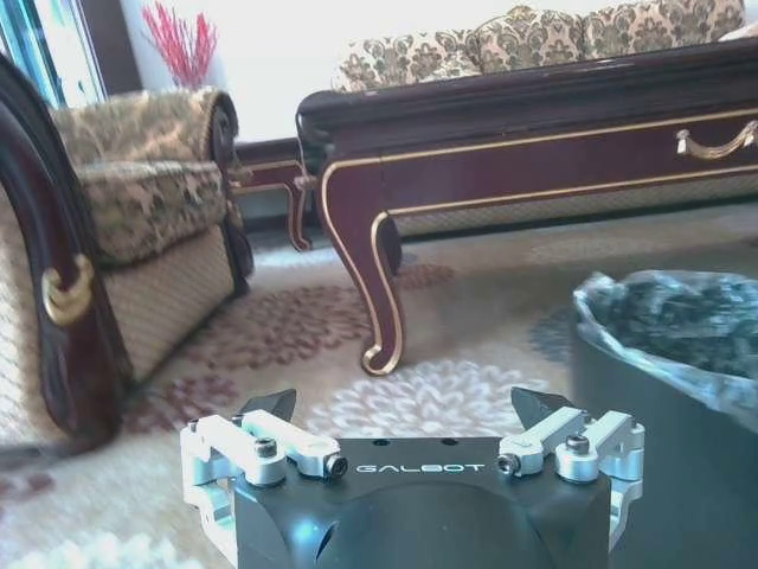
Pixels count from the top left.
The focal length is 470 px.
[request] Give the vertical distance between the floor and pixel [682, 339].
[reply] Roughly 0.217 m.
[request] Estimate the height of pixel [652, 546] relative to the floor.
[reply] Roughly 0.100 m.
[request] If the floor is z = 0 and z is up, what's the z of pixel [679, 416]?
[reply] Roughly 0.227 m.
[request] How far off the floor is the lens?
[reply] Roughly 0.430 m.
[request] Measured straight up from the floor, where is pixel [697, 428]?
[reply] Roughly 0.222 m.
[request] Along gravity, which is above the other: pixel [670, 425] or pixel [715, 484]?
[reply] Pixel [670, 425].
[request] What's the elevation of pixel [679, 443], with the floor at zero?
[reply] Roughly 0.205 m.
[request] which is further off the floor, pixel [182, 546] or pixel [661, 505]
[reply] Pixel [661, 505].
